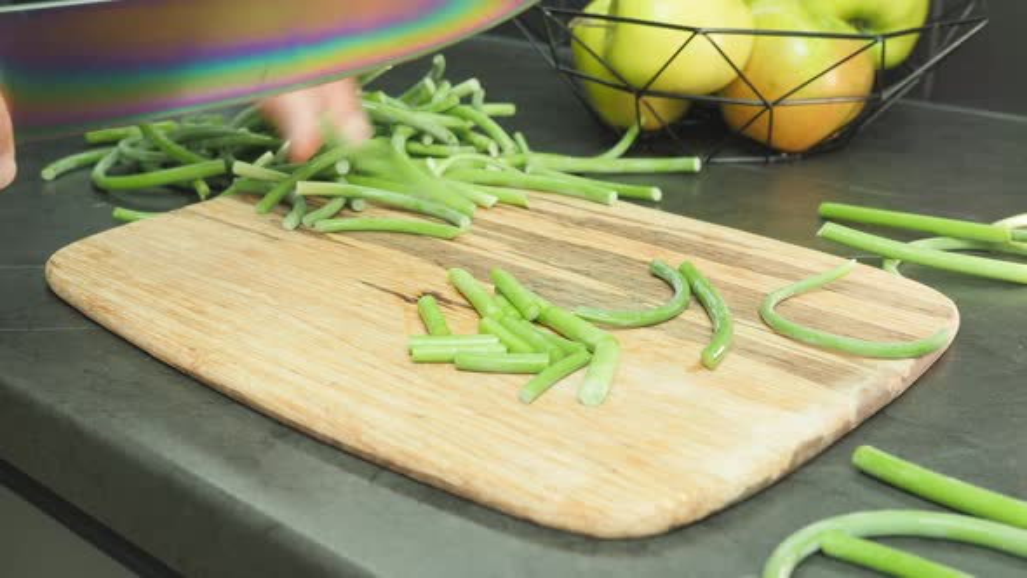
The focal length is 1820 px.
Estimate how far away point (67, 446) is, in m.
0.680
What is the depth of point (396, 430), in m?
0.646
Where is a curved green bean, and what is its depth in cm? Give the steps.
Pixel: (836, 338)
Endpoints: (763, 302), (942, 347)
Span in the image = √((942 − 763)² + (347 − 302)²) = 185 px
Real span ≈ 7.1 cm
Distance = focal length × real span / span in the image = 1820 × 7.1 / 185 = 69.8 cm
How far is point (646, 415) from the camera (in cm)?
65.6
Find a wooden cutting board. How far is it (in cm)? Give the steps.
Pixel: (479, 425)
Endpoints: (54, 286), (890, 397)
Span in the image = √((890 − 54)² + (397 − 286)²) = 843 px
Real span ≈ 32.4 cm
Distance = focal length × real span / span in the image = 1820 × 32.4 / 843 = 70.0 cm
